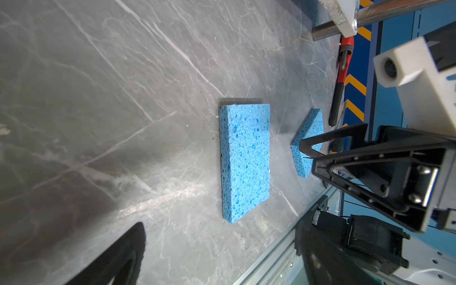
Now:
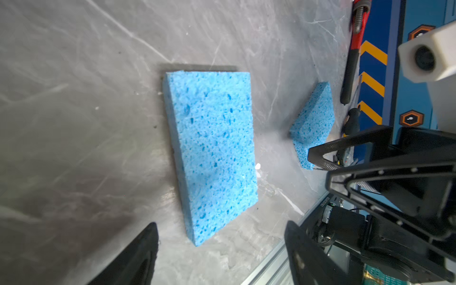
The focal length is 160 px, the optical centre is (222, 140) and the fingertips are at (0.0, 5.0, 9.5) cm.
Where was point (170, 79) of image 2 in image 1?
[228, 109]
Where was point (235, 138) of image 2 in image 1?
[258, 149]
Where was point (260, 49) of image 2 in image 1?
[275, 85]
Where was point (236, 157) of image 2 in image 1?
[258, 162]
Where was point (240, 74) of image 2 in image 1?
[264, 105]
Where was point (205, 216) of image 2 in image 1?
[238, 203]
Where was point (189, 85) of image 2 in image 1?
[237, 113]
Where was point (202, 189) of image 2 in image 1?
[238, 182]
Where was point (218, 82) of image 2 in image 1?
[252, 111]
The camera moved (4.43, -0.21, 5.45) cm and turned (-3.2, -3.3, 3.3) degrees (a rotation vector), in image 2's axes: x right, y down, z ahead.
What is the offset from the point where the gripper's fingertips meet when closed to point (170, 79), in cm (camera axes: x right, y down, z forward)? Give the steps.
In image 1: (228, 109)
Lens distortion: small
Corrected for the turn = (228, 109) rotated by (3.2, 3.3, -3.3) degrees = (235, 99)
Parallax in x = 235 − 170 = 65 px
Pixels from centre = 235 − 222 = 13 px
Depth = (focal length × move right − pixels from centre × move ahead) ÷ parallax = (160 × 4.43 − 13 × 5.45) ÷ 65 = (708.8 − 70.85) ÷ 65 = 637.95 ÷ 65 = 9.8 cm
Right of the camera ≈ -3.2 cm
Down from the camera ≈ -3.5 cm
Offset = (right, down, depth) − fingertips = (-3.2, -3.5, 9.8) − (0.0, 5.0, 9.5) = (-3.2, -8.5, 0.3) cm
Between the fingers? no
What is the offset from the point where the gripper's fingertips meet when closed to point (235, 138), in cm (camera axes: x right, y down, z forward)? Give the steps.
In image 1: (258, 149)
Lens distortion: small
Corrected for the turn = (258, 149) rotated by (3.2, 3.3, -3.3) degrees = (268, 138)
Parallax in x = 268 − 235 = 33 px
Pixels from centre = 268 − 222 = 46 px
Depth = (focal length × move right − pixels from centre × move ahead) ÷ parallax = (160 × 4.43 − 46 × 5.45) ÷ 33 = (708.8 − 250.7) ÷ 33 = 458.1 ÷ 33 = 13.9 cm
Right of the camera = (x − centre x) × depth ÷ focal length = (235 − 222) × 13.9 ÷ 160 = 1.1 cm
Down from the camera = (y − centre y) × depth ÷ focal length = (138 − 140) × 13.9 ÷ 160 = -0.2 cm
Offset = (right, down, depth) − fingertips = (1.1, -0.2, 13.9) − (0.0, 5.0, 9.5) = (1.1, -5.2, 4.4) cm
Between the fingers? no
